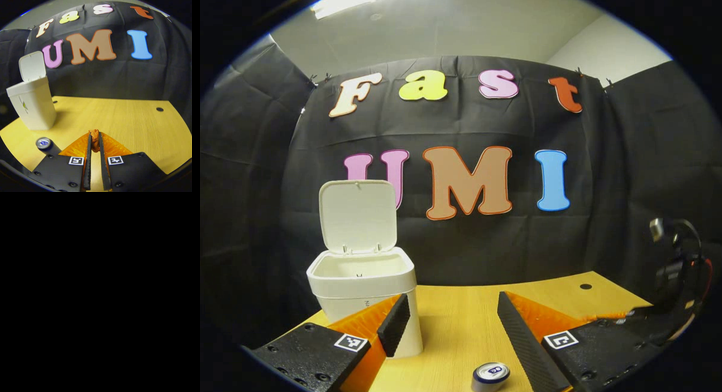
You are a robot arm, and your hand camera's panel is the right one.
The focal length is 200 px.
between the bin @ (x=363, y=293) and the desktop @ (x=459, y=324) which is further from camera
desktop

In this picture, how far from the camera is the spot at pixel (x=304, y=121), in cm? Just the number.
70.3

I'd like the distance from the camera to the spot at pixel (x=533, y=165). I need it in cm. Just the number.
68.0

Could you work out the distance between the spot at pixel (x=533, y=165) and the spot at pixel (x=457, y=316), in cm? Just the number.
65.5

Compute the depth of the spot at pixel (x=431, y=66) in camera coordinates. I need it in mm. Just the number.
726

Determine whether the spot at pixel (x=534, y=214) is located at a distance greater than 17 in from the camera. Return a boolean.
True

